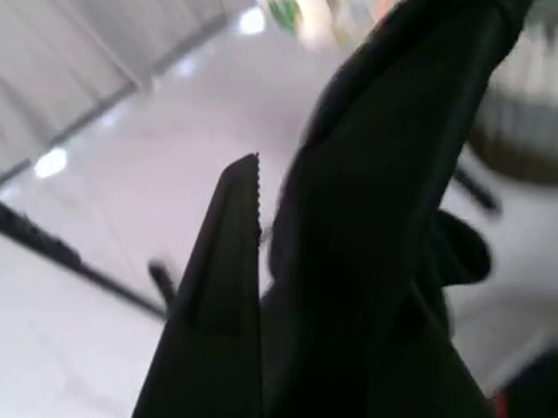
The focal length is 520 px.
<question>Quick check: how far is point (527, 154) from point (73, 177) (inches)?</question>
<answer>47.7</answer>
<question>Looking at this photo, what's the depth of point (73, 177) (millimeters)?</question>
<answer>1533</answer>
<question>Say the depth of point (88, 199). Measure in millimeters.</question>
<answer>1485</answer>
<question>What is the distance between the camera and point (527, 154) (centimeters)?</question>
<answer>105.6</answer>
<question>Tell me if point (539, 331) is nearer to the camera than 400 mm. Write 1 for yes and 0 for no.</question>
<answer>0</answer>
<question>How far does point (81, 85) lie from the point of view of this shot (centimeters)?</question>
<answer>153.6</answer>
